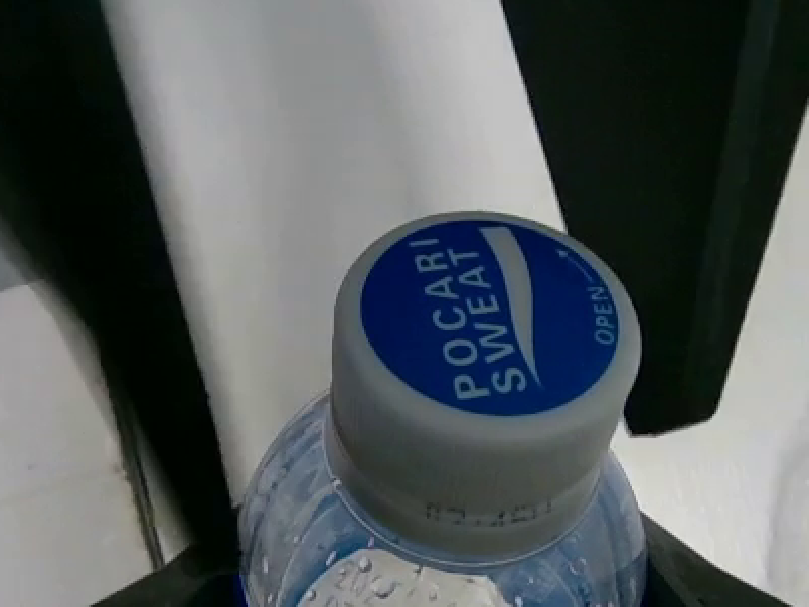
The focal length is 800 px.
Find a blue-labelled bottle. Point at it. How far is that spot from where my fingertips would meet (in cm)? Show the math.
Where the fingertips would meet: pixel (438, 523), depth ≈ 14.9 cm
Blue-labelled bottle: pixel (445, 537), depth ≈ 8.5 cm
Ahead = object depth − fingertip depth = 8.5 − 14.9 = -6.4 cm
Right of the fingertips ≈ 0.2 cm
Down from the fingertips ≈ -0.8 cm
Total distance = √(ahead² + right² + down²) = √((-6.4)² + 0.2² + (-0.8)²) = 6.5 cm
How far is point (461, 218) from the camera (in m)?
0.08
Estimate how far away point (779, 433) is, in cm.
46.0
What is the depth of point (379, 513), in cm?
8.6
